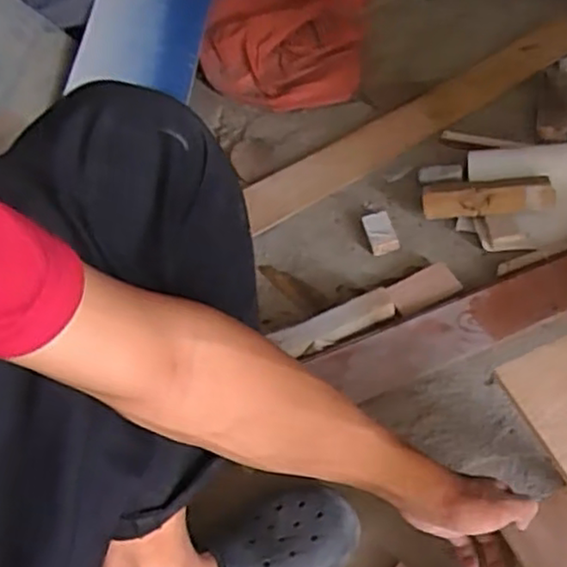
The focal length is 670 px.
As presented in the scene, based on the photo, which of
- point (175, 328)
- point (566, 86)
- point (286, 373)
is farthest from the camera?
point (566, 86)

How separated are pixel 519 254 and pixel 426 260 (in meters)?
0.13

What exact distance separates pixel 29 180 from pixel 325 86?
927 mm

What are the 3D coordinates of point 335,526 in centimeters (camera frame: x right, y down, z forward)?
(5.5, 24.5, 67.1)

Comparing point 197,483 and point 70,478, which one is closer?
point 70,478

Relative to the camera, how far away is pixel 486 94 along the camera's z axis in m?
1.17

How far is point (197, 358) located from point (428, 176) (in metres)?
0.73

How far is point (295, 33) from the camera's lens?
129.7 centimetres

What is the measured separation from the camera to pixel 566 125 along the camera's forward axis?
103.7 cm

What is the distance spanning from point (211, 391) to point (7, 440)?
0.406 feet

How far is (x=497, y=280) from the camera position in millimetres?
882

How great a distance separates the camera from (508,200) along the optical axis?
37.17 inches

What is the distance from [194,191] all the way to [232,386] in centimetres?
11.7

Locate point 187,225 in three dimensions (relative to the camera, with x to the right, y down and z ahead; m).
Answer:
(-0.055, -0.034, 0.416)

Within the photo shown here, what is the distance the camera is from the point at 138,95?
41.0 centimetres

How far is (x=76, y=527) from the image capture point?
424mm

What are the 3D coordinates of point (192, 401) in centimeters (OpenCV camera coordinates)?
(-5.0, 6.8, 39.6)

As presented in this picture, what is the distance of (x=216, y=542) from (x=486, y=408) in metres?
0.35

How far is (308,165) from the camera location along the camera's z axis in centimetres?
113.0

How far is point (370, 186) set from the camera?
1.07m

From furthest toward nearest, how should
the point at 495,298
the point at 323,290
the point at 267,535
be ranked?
the point at 323,290
the point at 495,298
the point at 267,535

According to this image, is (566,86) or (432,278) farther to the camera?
(566,86)

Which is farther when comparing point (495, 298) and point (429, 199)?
point (429, 199)
